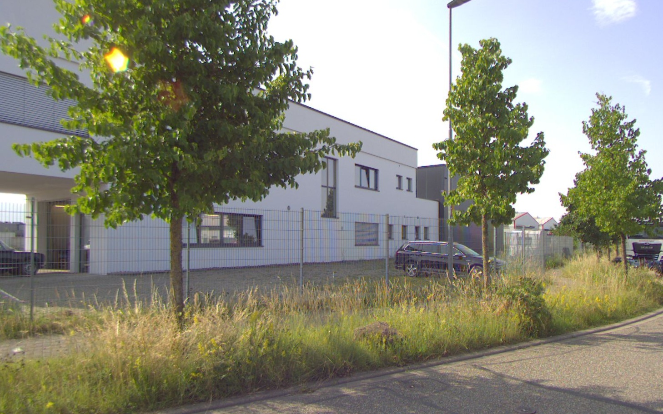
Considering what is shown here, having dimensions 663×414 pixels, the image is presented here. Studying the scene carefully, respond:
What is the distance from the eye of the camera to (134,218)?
532 cm

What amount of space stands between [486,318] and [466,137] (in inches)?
131

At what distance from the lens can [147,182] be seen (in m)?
4.65

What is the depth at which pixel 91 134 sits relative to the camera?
13.4 ft

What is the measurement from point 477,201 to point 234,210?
4.76 meters

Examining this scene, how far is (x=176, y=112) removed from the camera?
440 cm

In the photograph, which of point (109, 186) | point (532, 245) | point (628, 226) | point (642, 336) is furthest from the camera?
point (532, 245)

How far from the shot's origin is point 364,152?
3229 centimetres

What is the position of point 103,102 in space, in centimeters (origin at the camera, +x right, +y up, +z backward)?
(-224, 99, -445)

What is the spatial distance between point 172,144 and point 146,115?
14.4 inches

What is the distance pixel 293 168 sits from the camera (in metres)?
5.26

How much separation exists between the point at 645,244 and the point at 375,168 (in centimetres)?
1874

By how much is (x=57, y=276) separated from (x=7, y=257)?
8.91m

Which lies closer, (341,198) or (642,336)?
(642,336)

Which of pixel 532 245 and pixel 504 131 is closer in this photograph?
pixel 504 131

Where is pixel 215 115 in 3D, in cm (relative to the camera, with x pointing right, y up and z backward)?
(-139, 105, -541)

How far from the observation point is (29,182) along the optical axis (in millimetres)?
17681

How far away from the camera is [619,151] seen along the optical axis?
41.3 ft

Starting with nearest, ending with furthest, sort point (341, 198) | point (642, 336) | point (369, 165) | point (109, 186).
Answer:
point (109, 186), point (642, 336), point (341, 198), point (369, 165)

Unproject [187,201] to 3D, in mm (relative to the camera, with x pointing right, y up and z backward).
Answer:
(-1470, 51, -4558)

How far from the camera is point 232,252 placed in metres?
21.8

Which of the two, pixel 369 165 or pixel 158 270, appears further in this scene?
pixel 369 165

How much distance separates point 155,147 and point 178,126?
35cm
